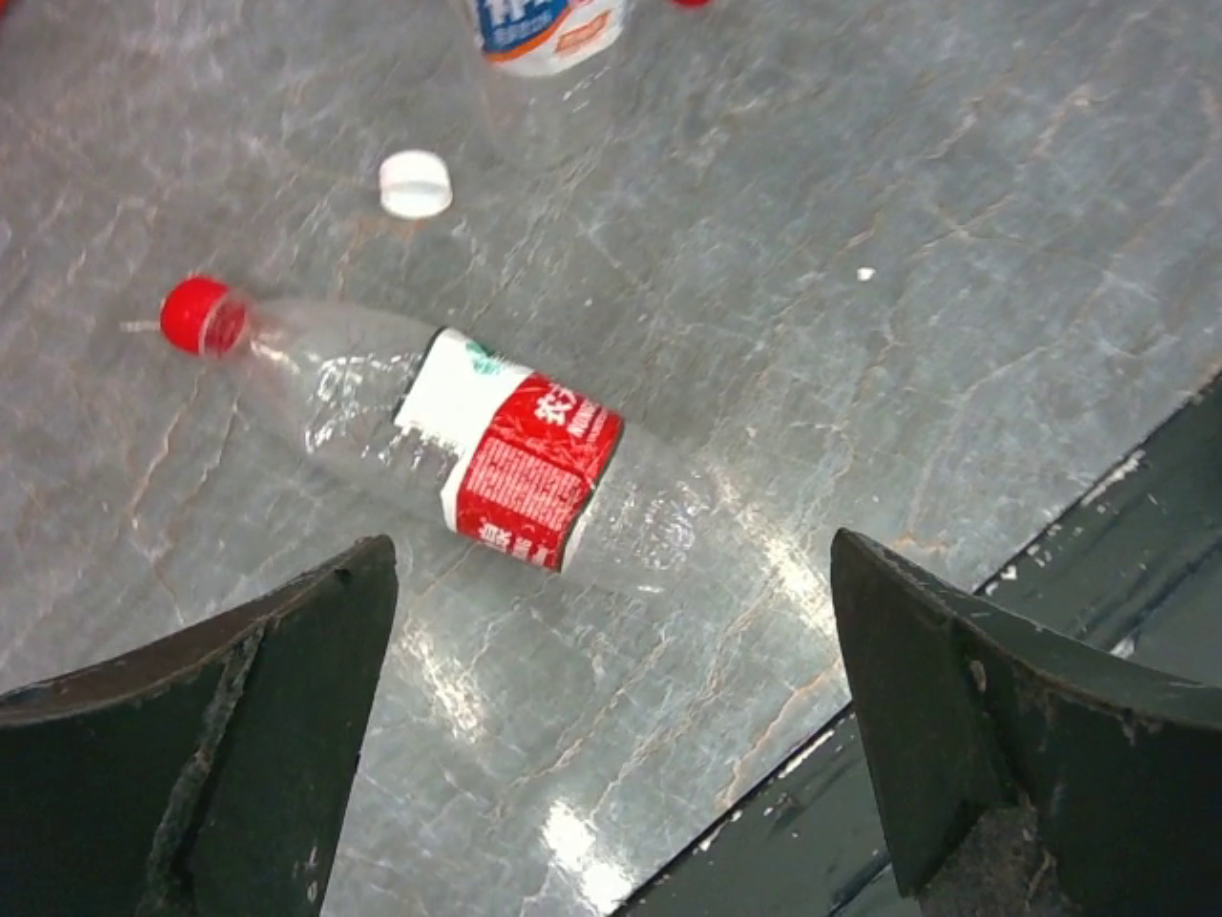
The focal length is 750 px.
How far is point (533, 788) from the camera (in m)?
0.320
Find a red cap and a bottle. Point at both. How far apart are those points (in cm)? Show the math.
Red cap: pixel (201, 314), depth ≈ 28.9 cm
Bottle: pixel (396, 402), depth ≈ 28.7 cm
Offset across the image ≈ 8.4 cm
Depth offset = 28.9 − 28.7 = 0.2 cm
Distance = √(offset across the image² + depth offset²) = √(8.4² + 0.2²) = 8.4 cm
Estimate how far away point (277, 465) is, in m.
0.325
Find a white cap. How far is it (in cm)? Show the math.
Position in the image: (413, 180)
Edges: (380, 185), (449, 185)
Size in pixels = 449 − 380 = 69 px
True size ≈ 2.9 cm
Distance from the camera = focal length × true size / size in pixels = 750 × 2.9 / 69 = 31.5 cm
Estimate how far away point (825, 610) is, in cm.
34.2
